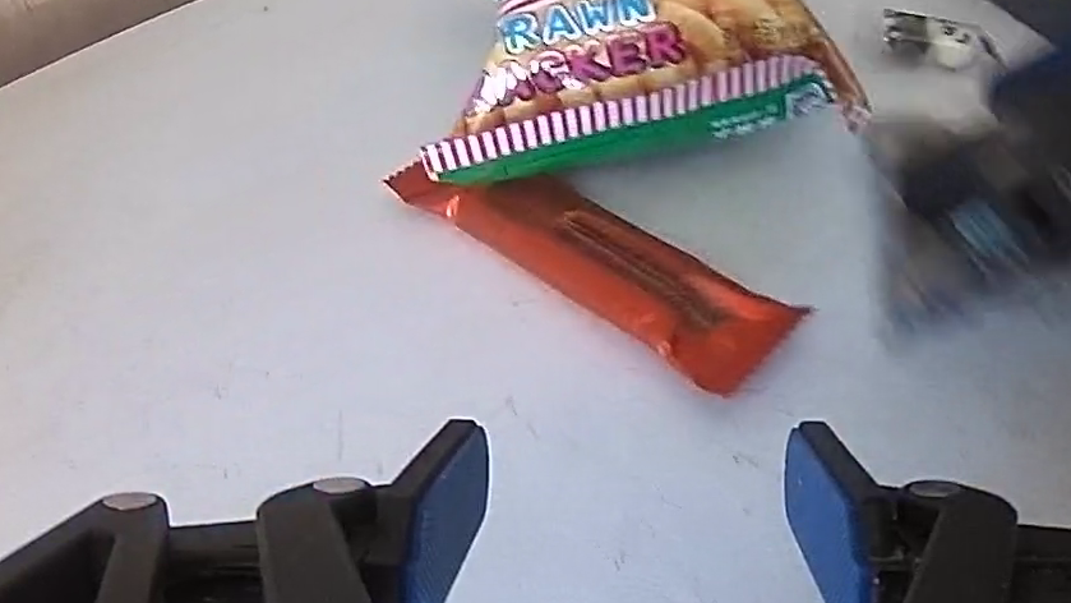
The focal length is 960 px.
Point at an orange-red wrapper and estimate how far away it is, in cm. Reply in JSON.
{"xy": [715, 332], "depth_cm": 21.7}
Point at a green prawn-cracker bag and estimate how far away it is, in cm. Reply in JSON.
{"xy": [651, 27], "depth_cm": 23.3}
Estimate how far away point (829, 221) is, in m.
0.257
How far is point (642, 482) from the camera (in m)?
0.203
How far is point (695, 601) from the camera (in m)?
0.182
